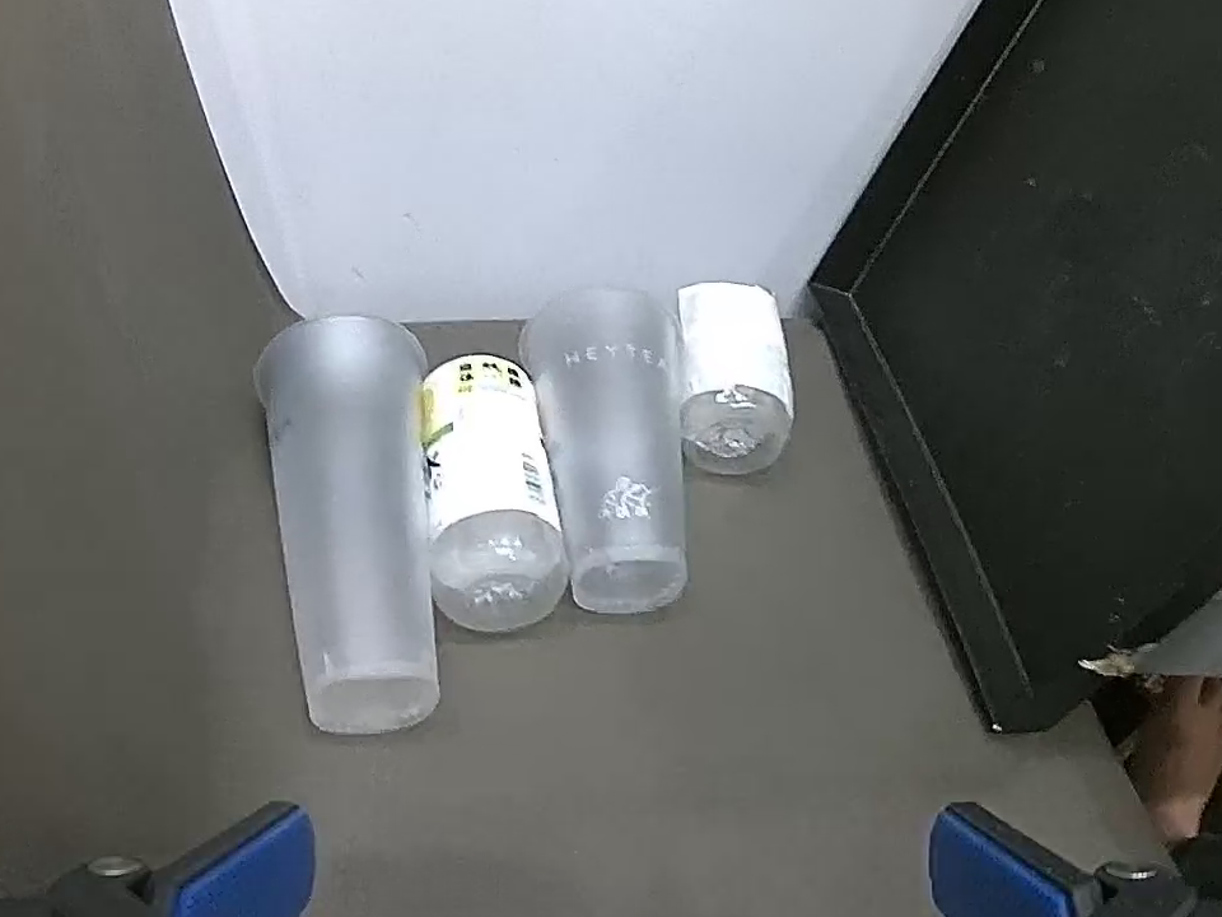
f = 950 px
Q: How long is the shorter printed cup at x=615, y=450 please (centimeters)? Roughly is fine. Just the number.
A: 16
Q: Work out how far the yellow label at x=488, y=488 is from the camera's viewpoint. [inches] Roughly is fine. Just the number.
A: 15
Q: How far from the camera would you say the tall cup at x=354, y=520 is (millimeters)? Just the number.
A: 365
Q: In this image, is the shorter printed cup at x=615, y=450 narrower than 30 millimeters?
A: no
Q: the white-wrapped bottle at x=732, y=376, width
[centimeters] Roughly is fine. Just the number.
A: 6
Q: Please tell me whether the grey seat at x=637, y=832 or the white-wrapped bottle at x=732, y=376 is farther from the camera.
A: white-wrapped bottle
